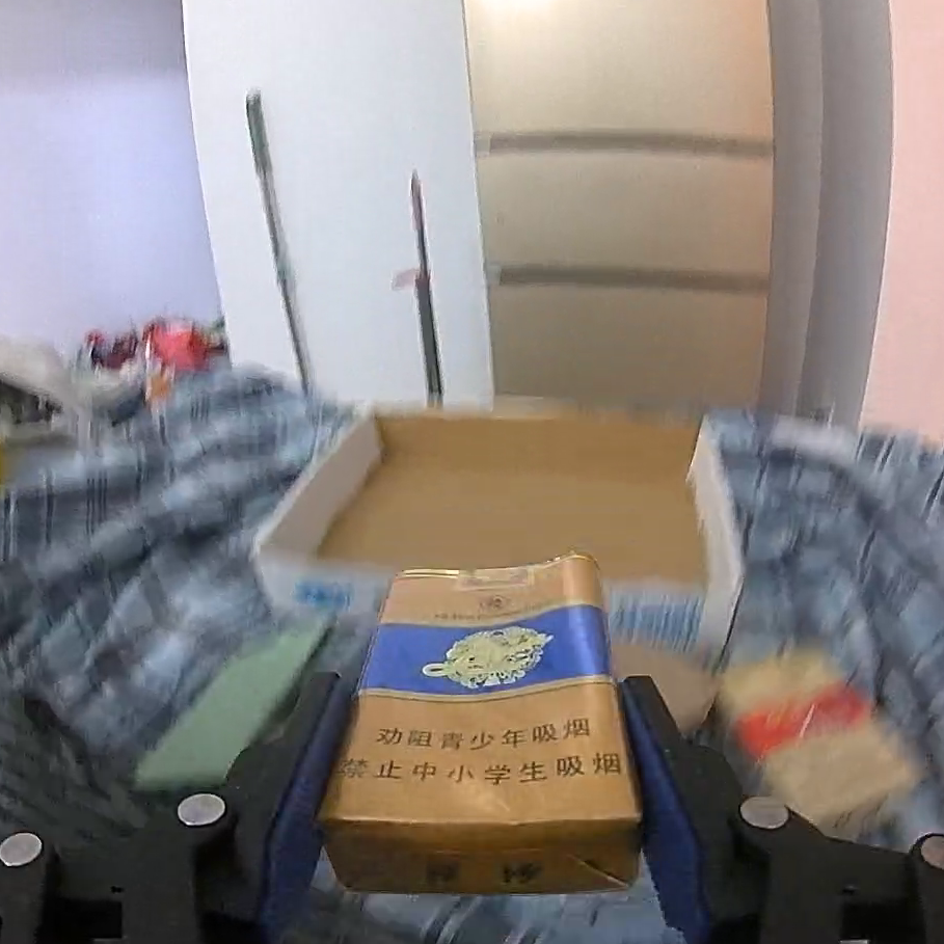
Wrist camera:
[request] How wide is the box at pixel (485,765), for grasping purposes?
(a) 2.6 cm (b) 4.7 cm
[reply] (b) 4.7 cm
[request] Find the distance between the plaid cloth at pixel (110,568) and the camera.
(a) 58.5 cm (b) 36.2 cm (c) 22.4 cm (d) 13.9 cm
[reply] (b) 36.2 cm
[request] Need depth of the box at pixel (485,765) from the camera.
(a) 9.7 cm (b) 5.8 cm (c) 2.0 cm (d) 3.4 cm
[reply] (a) 9.7 cm
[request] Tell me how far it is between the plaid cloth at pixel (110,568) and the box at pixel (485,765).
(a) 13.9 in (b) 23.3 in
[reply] (a) 13.9 in
